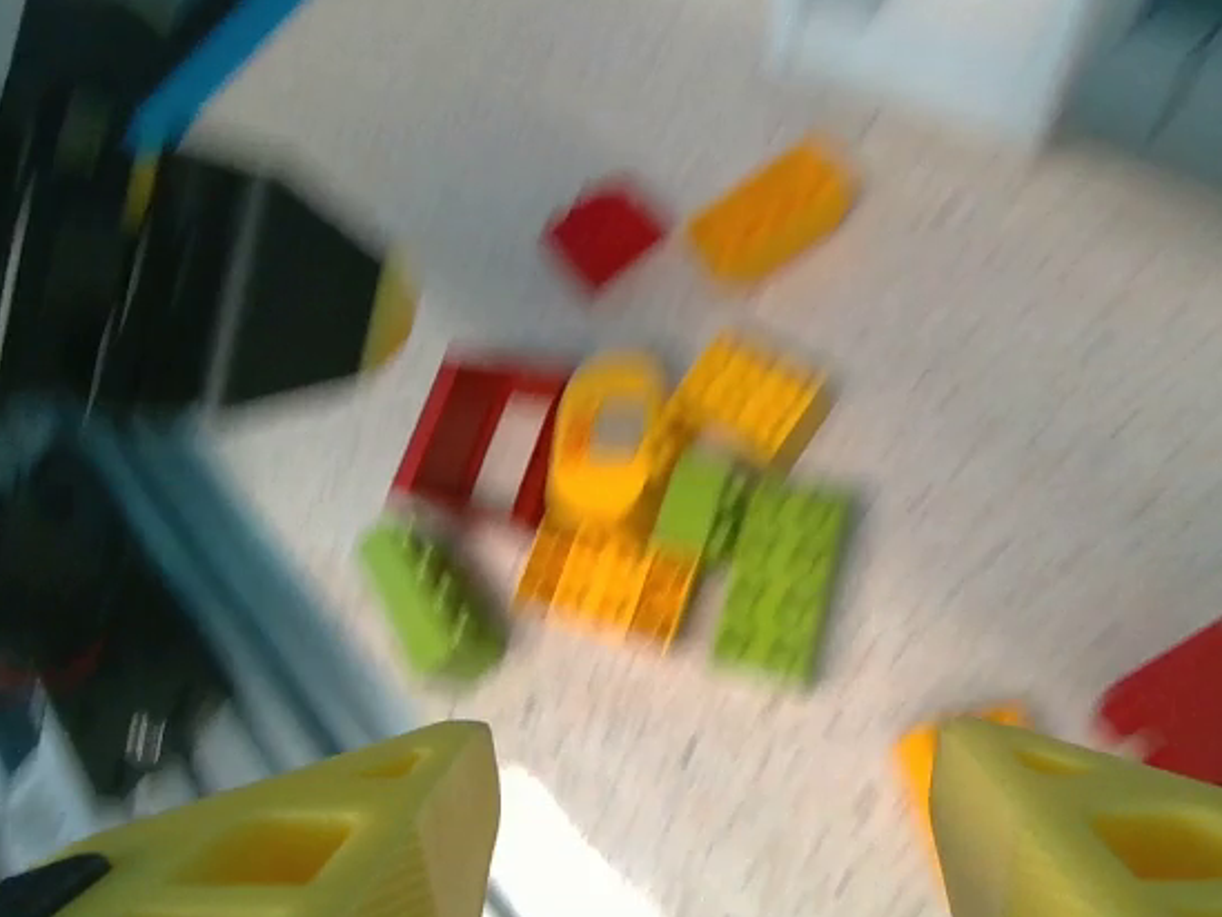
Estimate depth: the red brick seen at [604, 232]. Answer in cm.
Around 36.5 cm.
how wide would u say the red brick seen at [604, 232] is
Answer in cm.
It's about 4.1 cm across.
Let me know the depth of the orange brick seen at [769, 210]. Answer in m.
I'd say 0.336 m.
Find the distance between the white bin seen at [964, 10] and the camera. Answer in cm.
That's 36.7 cm.
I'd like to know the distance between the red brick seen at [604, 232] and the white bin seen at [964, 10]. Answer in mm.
It comes to 180 mm.
